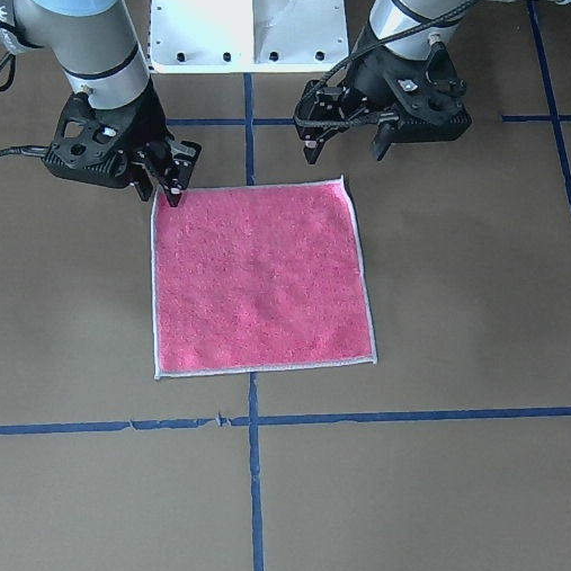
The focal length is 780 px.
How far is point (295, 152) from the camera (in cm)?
97.7
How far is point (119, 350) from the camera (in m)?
0.86
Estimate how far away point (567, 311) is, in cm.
90.5
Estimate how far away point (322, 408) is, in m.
0.84
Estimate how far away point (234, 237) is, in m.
0.92
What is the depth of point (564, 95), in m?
1.04
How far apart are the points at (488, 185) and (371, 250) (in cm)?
17.9
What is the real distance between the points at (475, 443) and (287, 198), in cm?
36.5
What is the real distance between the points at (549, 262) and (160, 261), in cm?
46.1
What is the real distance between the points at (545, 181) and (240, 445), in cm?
50.6
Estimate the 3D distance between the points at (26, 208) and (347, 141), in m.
0.40
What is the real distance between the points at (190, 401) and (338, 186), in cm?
32.2
